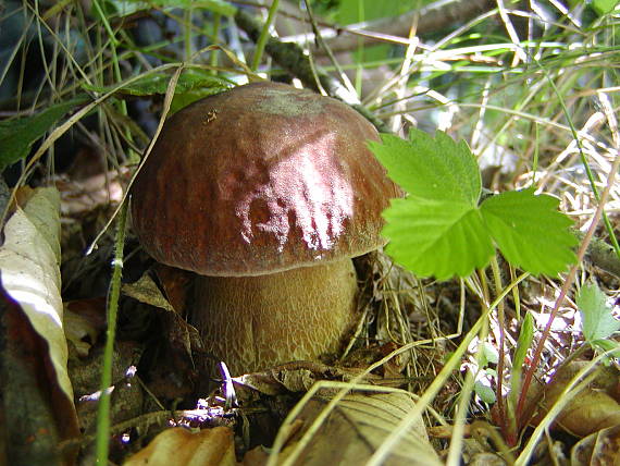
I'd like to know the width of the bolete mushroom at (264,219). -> 3.3 inches
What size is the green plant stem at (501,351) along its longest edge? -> 2.3 inches
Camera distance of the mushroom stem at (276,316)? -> 9.7 inches
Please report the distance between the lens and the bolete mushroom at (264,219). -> 8.1 inches
